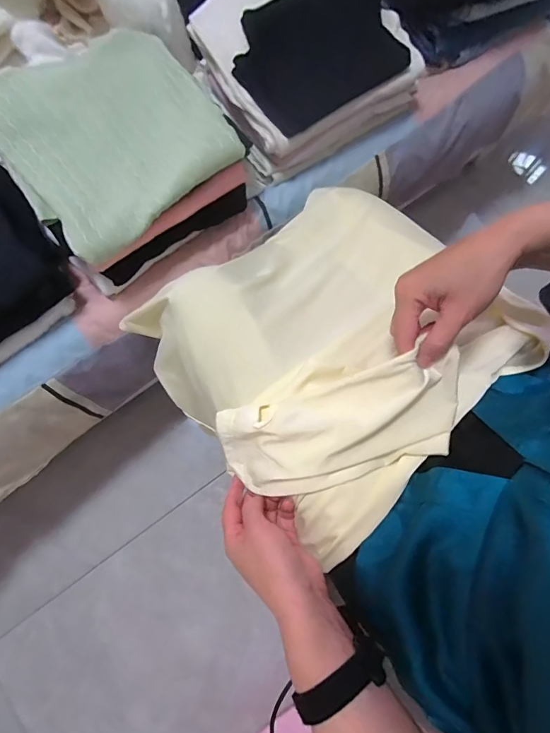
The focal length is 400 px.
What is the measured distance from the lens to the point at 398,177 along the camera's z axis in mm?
699

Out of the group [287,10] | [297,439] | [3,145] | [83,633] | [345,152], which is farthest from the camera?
[83,633]

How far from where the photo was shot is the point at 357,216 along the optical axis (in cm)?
50.7

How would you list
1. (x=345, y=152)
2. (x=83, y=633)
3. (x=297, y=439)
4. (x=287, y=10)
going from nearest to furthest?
(x=297, y=439) < (x=287, y=10) < (x=345, y=152) < (x=83, y=633)

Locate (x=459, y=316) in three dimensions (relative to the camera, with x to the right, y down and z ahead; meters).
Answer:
(0.144, -0.038, 0.314)

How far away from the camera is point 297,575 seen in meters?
0.318

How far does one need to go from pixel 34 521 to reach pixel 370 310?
34.57 inches

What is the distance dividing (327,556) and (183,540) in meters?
0.604

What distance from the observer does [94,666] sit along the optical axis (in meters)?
0.816

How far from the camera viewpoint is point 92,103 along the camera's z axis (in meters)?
0.505

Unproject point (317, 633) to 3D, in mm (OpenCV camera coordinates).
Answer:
(32, 202, 295)

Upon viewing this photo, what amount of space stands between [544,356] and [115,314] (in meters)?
0.520

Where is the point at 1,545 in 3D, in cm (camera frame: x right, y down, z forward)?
(-60.1, 39.6, 86.7)

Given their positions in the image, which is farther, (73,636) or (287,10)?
(73,636)

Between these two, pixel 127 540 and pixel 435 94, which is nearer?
pixel 435 94

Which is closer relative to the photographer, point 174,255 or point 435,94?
point 174,255

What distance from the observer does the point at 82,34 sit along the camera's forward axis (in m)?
0.610

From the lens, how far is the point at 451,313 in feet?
1.036

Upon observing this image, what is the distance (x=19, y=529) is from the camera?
876mm

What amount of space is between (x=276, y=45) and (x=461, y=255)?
18.13 inches

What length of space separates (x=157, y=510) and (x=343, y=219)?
72.0cm

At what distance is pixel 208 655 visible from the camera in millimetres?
823

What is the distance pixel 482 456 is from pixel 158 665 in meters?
0.848
